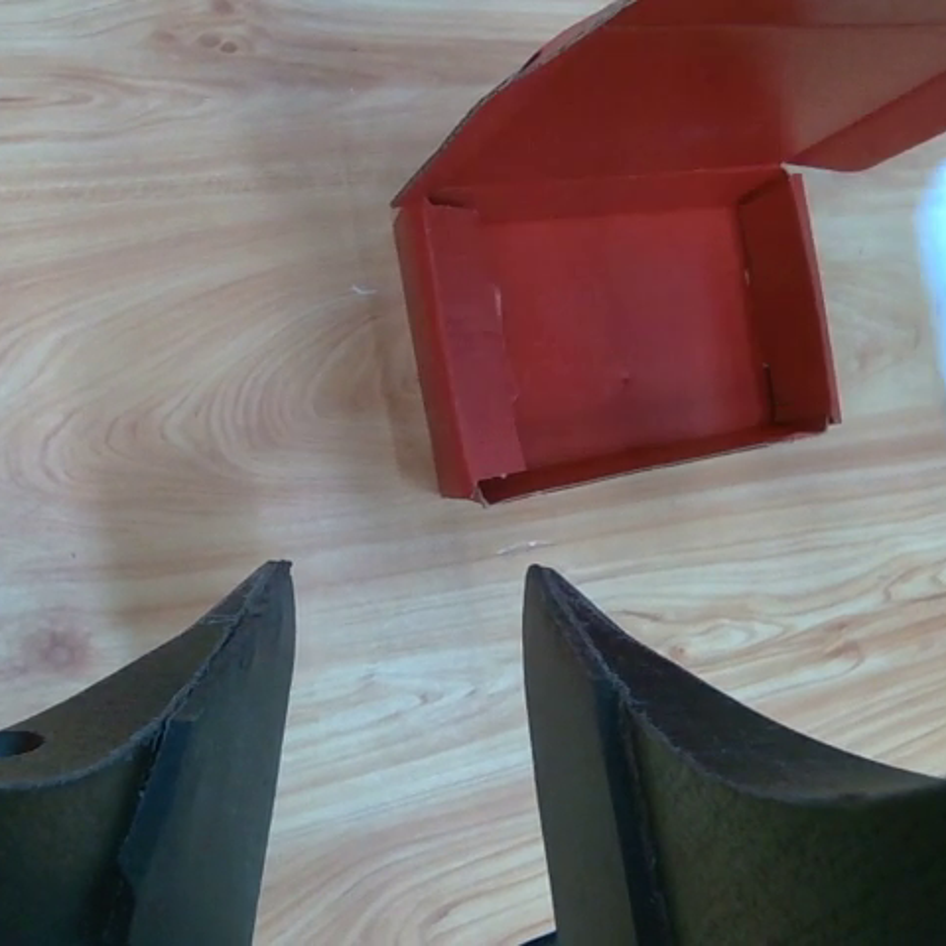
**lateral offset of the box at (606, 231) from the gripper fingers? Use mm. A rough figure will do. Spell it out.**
sixty-one millimetres right

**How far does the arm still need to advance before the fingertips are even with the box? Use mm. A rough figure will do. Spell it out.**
one hundred forty-nine millimetres

